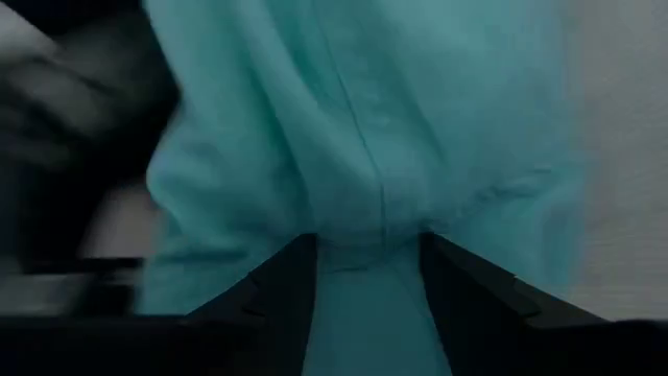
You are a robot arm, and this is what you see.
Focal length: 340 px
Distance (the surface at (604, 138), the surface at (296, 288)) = 16.0 cm
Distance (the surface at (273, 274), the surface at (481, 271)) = 4.7 cm
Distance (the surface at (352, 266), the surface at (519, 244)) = 5.8 cm
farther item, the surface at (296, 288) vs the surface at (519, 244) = the surface at (519, 244)
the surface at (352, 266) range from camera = 11.6 cm
